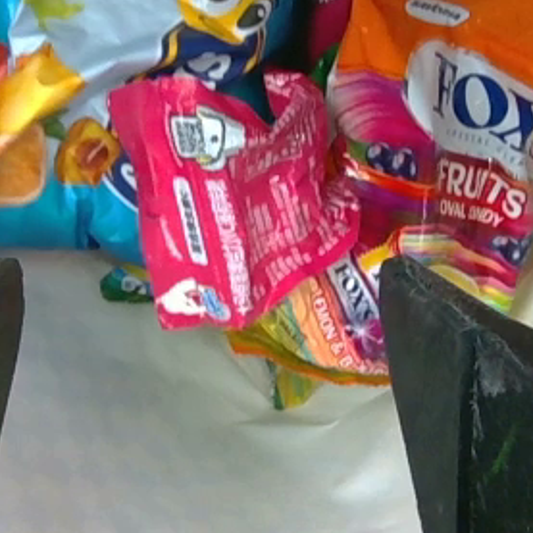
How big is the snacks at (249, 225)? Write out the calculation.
True size ~ 7.6 cm
Edges: (217, 91), (269, 310)
Apparent size = sqrt((269 - 217)**2 + (310 - 91)**2) = 225 px
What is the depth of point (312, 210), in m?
0.254
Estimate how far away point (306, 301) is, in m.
0.266
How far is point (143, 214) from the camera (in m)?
0.245
